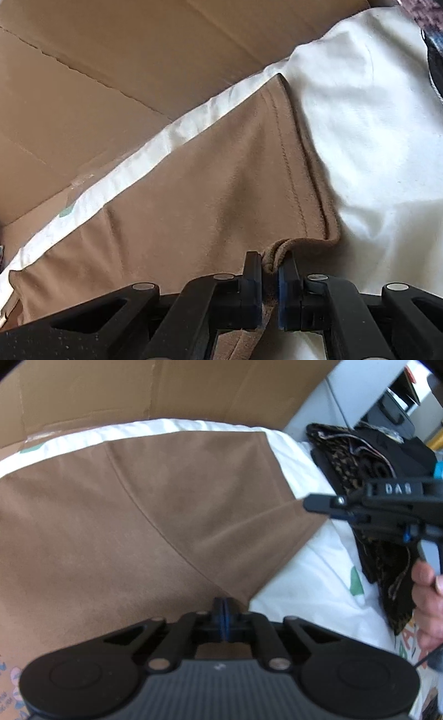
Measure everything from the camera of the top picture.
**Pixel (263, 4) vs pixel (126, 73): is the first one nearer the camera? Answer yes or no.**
Yes.

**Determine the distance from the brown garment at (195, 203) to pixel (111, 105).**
0.161 metres.

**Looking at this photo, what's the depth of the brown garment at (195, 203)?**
0.266 metres.

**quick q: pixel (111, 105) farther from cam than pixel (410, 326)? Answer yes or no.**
Yes.

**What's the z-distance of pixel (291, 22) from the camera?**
0.269 metres.

